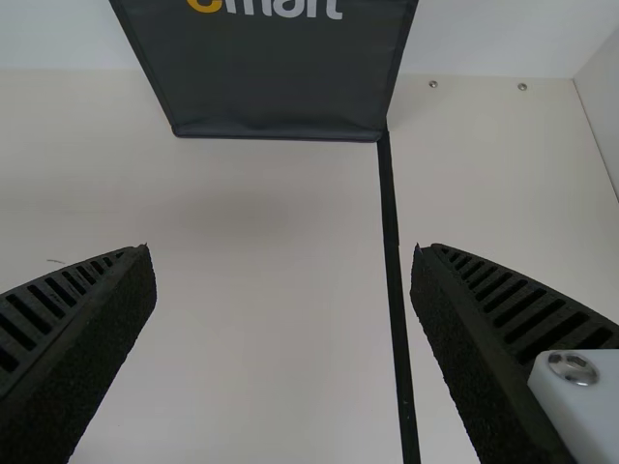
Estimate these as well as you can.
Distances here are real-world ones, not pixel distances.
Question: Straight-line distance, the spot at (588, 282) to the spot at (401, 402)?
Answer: 28.0 cm

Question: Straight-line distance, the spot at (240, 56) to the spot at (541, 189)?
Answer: 43.0 cm

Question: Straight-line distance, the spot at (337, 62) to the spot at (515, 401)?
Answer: 42.9 cm

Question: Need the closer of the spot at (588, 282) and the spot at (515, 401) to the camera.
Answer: the spot at (515, 401)

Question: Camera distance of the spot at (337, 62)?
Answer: 43.0 cm

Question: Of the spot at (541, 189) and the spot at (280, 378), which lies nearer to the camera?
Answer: the spot at (280, 378)

